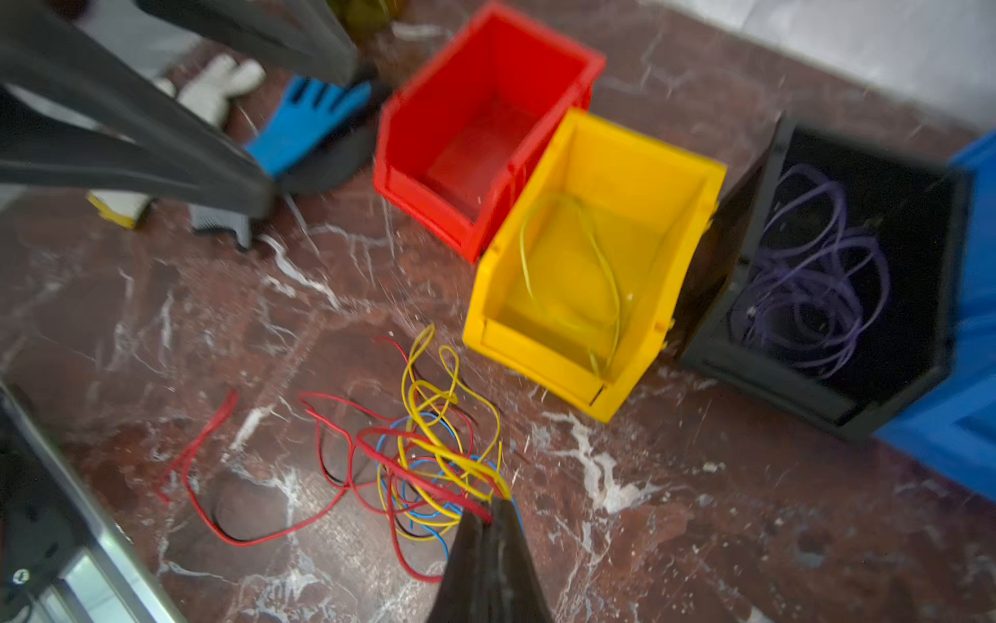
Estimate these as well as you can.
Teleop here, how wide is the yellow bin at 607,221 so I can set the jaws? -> 12.1 centimetres
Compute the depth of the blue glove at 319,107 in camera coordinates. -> 35.7 centimetres
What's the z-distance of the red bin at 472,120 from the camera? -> 36.6 centimetres
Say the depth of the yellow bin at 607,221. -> 32.3 centimetres
